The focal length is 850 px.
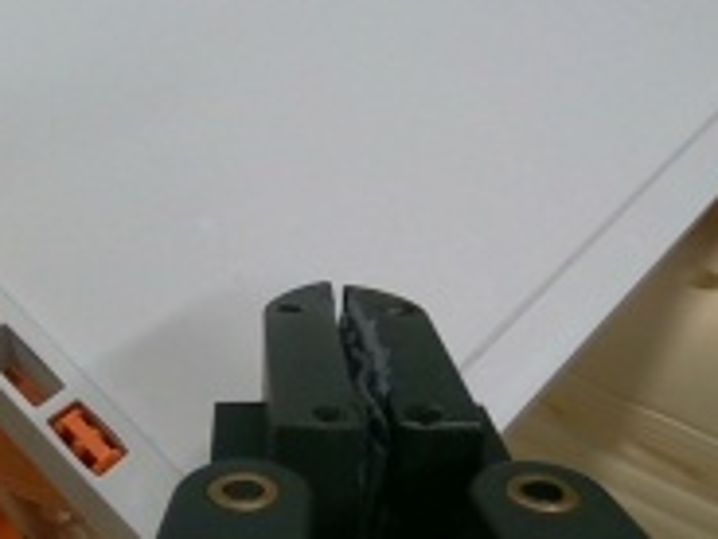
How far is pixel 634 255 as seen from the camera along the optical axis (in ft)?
0.457

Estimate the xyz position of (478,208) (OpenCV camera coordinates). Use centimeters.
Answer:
(1.8, -0.9, 13.9)

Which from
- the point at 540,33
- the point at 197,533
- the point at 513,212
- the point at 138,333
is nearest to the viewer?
the point at 197,533

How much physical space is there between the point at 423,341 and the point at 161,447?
0.116ft

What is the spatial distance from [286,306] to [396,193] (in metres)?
0.036

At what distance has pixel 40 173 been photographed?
0.122 meters

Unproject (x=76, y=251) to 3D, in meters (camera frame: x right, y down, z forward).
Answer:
(-0.040, -0.003, 0.116)

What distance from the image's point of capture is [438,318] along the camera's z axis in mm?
124

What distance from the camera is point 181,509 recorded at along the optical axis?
0.069 m

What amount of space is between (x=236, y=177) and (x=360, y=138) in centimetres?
2.3

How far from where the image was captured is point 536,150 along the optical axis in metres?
0.150

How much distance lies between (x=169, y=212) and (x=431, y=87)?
0.054 m

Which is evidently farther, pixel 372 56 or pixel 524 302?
pixel 372 56

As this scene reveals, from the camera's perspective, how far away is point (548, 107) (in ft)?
0.514

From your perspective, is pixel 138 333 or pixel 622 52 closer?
pixel 138 333

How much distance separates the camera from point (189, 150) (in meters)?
0.132

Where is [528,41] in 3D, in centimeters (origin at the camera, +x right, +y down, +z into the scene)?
(3.1, -4.2, 16.6)

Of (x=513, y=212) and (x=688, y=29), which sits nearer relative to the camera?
(x=513, y=212)

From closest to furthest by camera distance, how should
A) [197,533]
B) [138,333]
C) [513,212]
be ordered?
[197,533] < [138,333] < [513,212]

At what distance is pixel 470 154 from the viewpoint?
14.6cm

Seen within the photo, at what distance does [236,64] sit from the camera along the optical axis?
0.475 feet

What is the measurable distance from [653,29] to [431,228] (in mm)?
74
